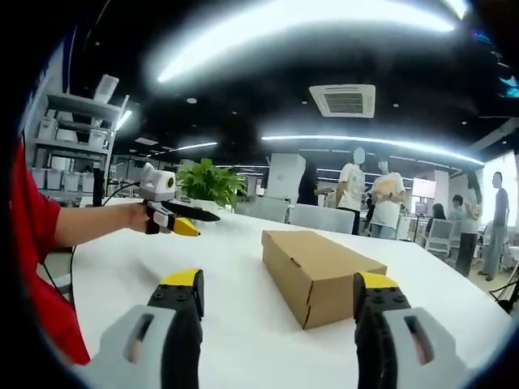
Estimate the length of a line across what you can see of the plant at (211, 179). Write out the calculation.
Physical size ≈ 16.5 cm
Endpoints: (202, 199), (218, 167)
Size in the image = √((218 - 202)² + (199 - 167)²) = 36 px
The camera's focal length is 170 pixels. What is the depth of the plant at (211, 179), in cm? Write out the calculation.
Distance = focal length · physical size / size in the image = 170 · 16.5 / 36 = 77.9 cm
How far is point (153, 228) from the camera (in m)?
0.300
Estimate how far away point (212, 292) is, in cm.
26.3
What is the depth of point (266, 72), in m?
1.894
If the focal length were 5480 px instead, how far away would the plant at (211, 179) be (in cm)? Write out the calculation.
Distance = focal length · physical size / size in the image = 5480 · 16.5 / 36 = 2511.7 cm
